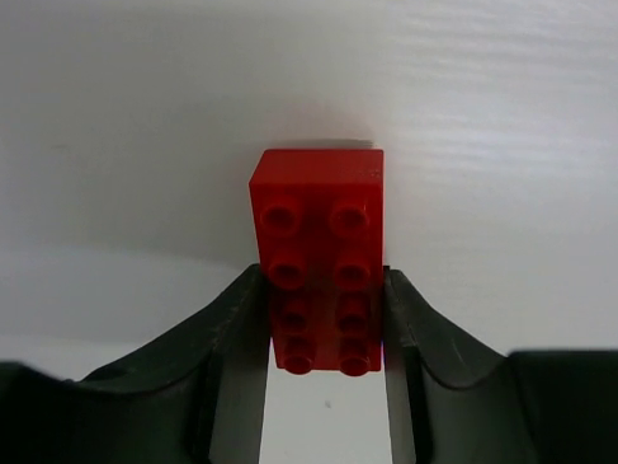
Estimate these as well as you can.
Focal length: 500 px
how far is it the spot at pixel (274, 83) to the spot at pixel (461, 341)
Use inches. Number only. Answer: 2.9
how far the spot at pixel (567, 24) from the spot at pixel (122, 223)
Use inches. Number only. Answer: 5.1
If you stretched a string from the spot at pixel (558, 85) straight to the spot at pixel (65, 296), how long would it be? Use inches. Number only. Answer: 6.2
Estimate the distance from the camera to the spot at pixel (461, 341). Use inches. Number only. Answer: 3.4
